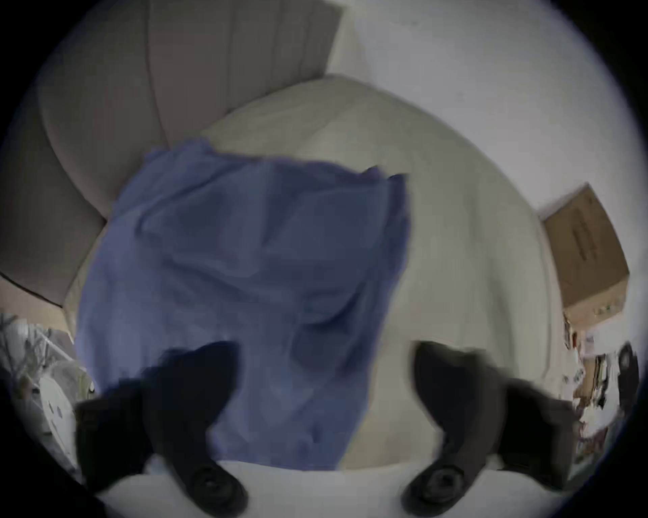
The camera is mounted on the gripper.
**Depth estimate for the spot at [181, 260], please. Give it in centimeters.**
I'd say 16.9 cm.

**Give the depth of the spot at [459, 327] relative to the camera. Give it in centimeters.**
About 19.7 cm.

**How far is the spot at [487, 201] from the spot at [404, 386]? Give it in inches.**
Just about 17.9 in.

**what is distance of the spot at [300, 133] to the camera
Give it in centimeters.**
That's 26.9 cm.

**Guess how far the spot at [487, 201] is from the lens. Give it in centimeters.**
About 34.1 cm.

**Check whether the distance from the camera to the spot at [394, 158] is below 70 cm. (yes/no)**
Yes

